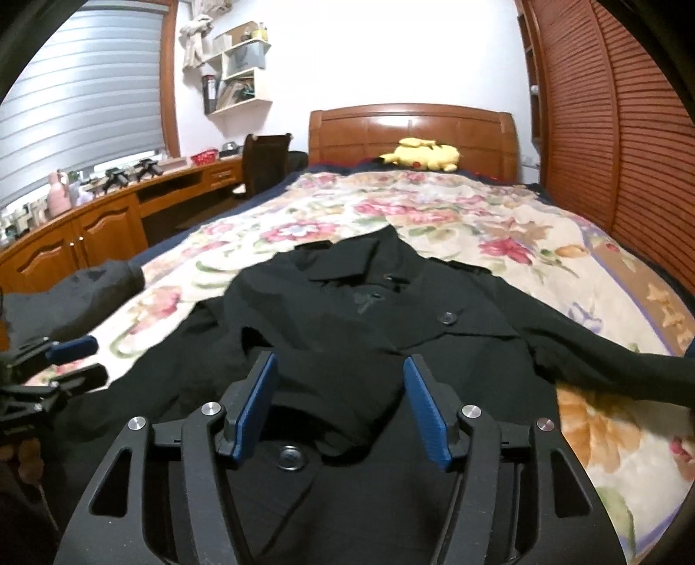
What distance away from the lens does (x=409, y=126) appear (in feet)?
4.87

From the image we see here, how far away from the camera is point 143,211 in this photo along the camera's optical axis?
101.9cm

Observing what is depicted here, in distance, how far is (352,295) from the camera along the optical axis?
1.257ft

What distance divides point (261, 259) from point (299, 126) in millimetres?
1679

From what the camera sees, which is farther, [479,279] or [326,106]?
[326,106]

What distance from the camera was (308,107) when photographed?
65.65 inches

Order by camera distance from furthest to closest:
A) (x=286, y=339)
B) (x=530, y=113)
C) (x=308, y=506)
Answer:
(x=530, y=113)
(x=286, y=339)
(x=308, y=506)

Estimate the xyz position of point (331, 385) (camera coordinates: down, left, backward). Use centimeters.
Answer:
(7.4, 0.7, -19.7)

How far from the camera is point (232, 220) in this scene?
878 millimetres

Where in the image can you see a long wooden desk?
[100, 226]

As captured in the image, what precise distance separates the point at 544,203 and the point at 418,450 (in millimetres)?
1252

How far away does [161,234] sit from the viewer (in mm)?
1209

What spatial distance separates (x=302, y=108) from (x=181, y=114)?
942mm

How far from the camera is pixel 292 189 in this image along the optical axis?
53.32 inches

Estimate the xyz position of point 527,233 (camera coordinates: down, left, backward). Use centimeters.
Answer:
(-14.7, -49.9, -58.3)

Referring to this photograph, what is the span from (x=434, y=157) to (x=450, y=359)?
142.9 cm

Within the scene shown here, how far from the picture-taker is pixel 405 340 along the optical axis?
291 mm

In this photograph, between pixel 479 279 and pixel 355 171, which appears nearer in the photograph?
pixel 479 279
